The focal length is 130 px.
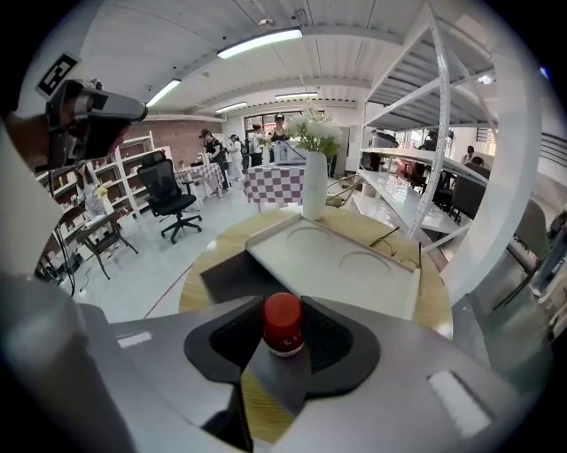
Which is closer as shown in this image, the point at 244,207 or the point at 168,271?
the point at 168,271

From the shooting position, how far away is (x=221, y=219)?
1.974 meters

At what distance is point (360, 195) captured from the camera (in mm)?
2312

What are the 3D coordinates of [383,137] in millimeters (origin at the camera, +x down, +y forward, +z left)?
(-1260, 1367, -1364)

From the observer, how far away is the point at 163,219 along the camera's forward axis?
6.723ft

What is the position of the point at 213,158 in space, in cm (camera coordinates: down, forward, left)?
(-161.3, 264.2, 160.4)

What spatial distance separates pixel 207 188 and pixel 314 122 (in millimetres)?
3262

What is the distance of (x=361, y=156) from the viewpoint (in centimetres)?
189.7

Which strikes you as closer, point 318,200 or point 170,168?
point 318,200

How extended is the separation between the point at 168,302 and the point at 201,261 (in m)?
1.118

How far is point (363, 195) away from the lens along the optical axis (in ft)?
7.646

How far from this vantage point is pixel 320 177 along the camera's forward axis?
33.5 centimetres

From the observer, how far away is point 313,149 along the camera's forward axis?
30.6 centimetres

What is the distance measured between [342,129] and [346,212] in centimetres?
497.3

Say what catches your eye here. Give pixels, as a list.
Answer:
- red cap [282, 323]

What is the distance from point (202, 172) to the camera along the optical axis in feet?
7.030

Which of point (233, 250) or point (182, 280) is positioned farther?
point (182, 280)

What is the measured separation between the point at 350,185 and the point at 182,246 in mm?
3761
